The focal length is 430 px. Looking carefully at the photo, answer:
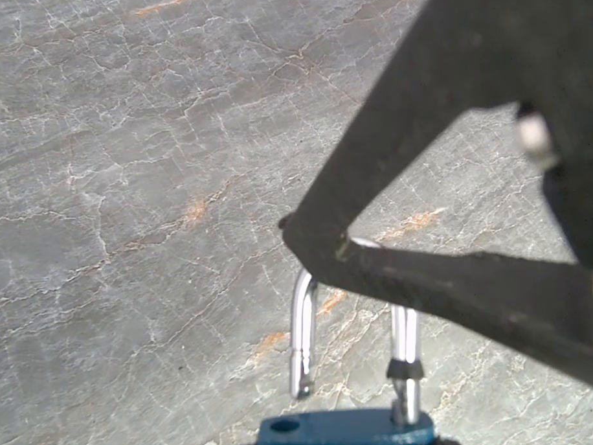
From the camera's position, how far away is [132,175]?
1.053ft

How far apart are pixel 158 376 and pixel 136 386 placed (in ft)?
0.044

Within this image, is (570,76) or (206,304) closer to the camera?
(570,76)

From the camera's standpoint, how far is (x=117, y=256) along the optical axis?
0.302 metres

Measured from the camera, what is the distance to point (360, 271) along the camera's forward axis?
3.39 inches

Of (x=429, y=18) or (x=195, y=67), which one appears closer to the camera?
(x=429, y=18)

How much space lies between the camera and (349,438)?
0.280 feet

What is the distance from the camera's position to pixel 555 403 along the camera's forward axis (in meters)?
0.290

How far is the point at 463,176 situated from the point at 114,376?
282 mm

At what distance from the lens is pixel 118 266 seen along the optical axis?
0.299 m

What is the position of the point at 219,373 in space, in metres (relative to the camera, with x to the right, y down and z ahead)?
(-0.047, 0.089, 0.282)

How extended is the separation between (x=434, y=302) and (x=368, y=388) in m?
0.227

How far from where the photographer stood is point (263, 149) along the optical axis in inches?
13.25

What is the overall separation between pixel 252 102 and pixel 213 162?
0.189ft

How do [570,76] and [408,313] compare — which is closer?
[570,76]

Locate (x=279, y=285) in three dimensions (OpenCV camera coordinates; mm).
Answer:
(-9, 40, 303)

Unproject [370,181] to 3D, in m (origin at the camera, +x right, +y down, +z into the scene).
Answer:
(0.012, -0.006, 0.068)

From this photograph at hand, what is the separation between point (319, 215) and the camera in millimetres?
84

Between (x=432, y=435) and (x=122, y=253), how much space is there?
26.1 cm

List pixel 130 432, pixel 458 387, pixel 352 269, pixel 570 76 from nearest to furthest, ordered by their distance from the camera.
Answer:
pixel 570 76 < pixel 352 269 < pixel 130 432 < pixel 458 387

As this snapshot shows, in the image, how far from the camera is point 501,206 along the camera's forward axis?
1.106 ft

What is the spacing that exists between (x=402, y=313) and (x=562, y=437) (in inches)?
10.89

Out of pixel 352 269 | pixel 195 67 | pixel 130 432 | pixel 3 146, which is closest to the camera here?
pixel 352 269
